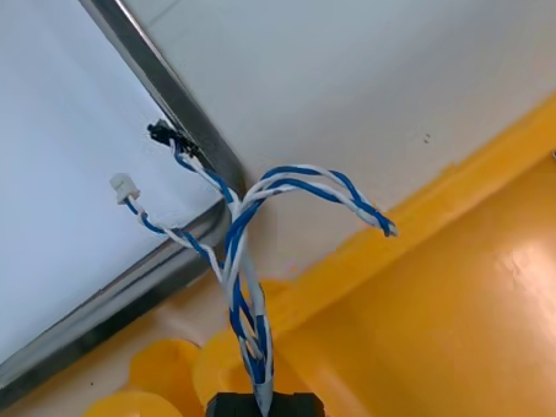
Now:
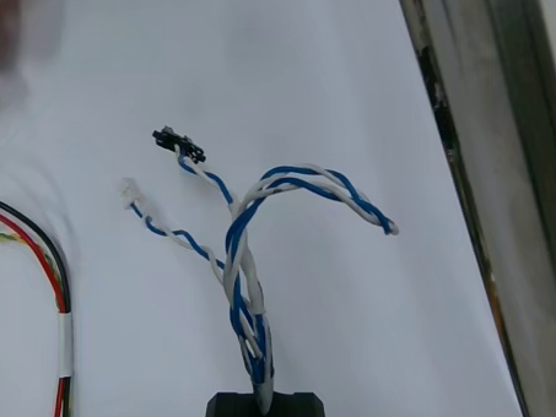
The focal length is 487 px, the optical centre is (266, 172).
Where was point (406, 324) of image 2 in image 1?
[101, 107]
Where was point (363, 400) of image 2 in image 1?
[98, 161]
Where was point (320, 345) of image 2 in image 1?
[62, 138]
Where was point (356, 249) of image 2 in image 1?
[57, 74]
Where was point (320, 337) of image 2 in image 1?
[60, 133]
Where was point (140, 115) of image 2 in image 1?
out of view
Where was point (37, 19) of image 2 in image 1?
out of view
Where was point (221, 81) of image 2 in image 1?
out of view
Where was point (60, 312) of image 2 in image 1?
out of view
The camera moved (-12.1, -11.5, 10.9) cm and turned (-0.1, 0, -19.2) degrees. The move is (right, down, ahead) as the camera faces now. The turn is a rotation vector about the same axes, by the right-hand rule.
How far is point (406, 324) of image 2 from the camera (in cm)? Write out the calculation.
Same point in image 1: (101, 107)
Lens distortion: small
Corrected for the turn = (101, 107) rotated by (0.1, 0, 19.2) degrees = (132, 55)
Parallax in x = 132 − 406 = -274 px
Pixels from centre = 132 − 266 = -134 px
Depth = (focal length × move right − pixels from centre × move ahead) ÷ parallax = (487 × (-12.1) − (-134) × 10.9) ÷ (-274) = (-5892.7 − (-1460.6)) ÷ (-274) = -4432.1 ÷ (-274) = 16.2 cm
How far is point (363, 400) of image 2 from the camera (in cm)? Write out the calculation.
Same point in image 1: (98, 161)
Lens distortion: small
Corrected for the turn = (98, 161) rotated by (0.1, 0, 19.2) degrees = (111, 106)
Parallax in y = 106 − 400 = -294 px
Pixels from centre = 106 − 172 = -66 px
Depth = (focal length × move down − pixels from centre × move ahead) ÷ parallax = (487 × (-11.5) − (-66) × 10.9) ÷ (-294) = (-5600.5 − (-719.4)) ÷ (-294) = -4881.1 ÷ (-294) = 16.6 cm
